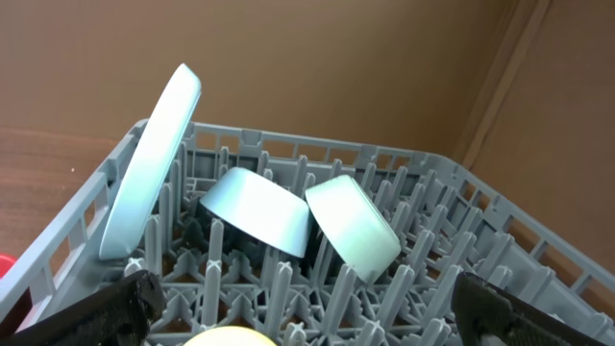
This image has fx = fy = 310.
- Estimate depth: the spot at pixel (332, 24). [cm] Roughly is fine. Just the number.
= 54
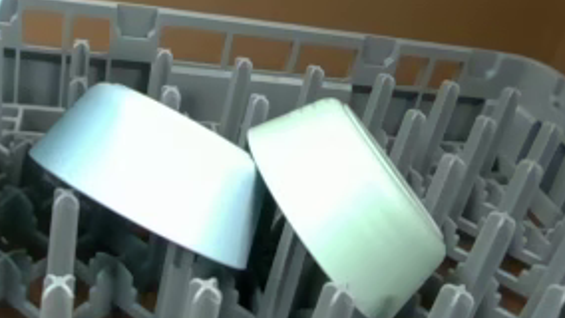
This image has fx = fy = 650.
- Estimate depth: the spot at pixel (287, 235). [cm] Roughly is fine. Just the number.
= 30
